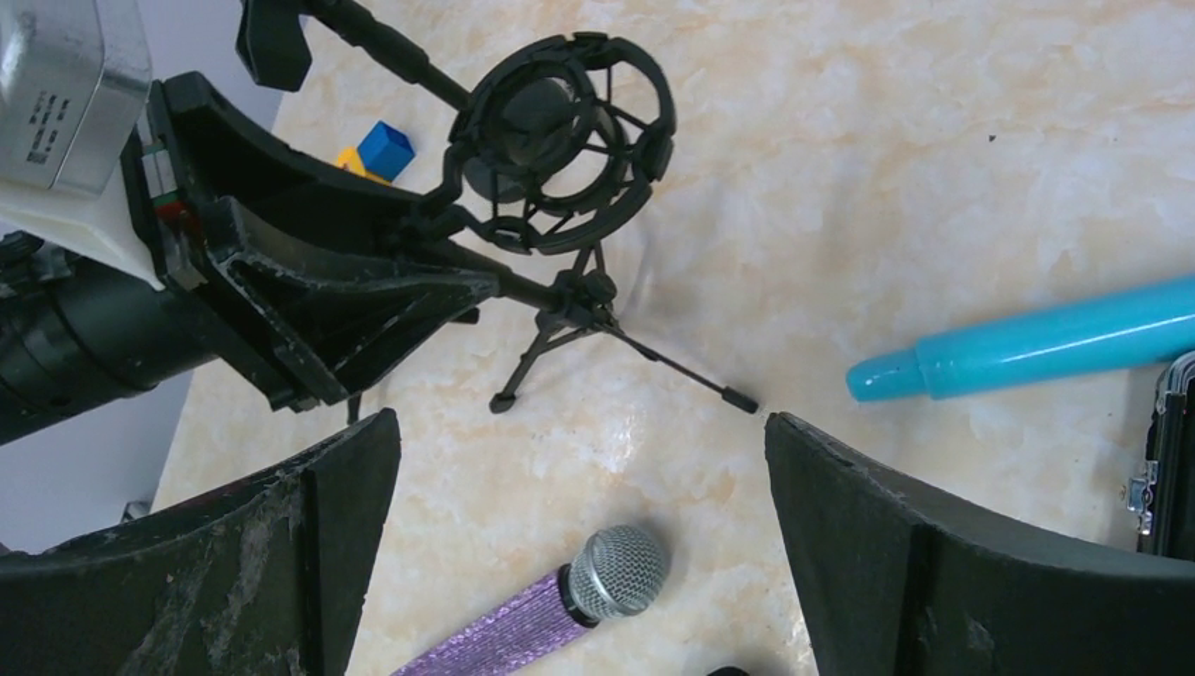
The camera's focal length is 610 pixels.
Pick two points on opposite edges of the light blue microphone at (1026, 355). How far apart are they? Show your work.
Physical size ≈ 3.1 cm
Edges: (1017, 315), (1032, 382)
Size in pixels = √((1032 - 1017)² + (382 - 315)²) = 69 px
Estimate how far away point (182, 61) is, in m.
0.71
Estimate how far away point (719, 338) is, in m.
0.38
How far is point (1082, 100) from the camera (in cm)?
29.9
